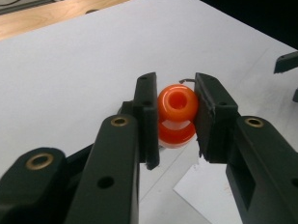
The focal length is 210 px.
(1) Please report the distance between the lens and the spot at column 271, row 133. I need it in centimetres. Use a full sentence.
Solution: The spot at column 271, row 133 sits 6.8 centimetres from the camera.
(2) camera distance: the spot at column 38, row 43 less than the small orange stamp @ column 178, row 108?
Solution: nope
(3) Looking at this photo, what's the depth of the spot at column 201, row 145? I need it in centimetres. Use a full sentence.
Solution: In this image, the depth of the spot at column 201, row 145 is roughly 9.5 centimetres.
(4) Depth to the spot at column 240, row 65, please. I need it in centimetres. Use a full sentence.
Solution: The depth at the spot at column 240, row 65 is 37.3 centimetres.
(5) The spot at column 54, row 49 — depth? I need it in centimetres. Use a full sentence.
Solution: The depth at the spot at column 54, row 49 is 31.3 centimetres.
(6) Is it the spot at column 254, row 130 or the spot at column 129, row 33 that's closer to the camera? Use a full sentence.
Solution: Of the spot at column 254, row 130 and the spot at column 129, row 33, the one in front from the camera's view is the spot at column 254, row 130.
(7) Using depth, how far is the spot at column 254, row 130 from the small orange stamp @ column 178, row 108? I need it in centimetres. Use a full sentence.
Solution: The actual distance between the spot at column 254, row 130 and the small orange stamp @ column 178, row 108 is close to 4.1 centimetres.
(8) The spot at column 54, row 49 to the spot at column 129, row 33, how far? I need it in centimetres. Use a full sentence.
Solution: distance from the spot at column 54, row 49 to the spot at column 129, row 33 is roughly 13.1 centimetres
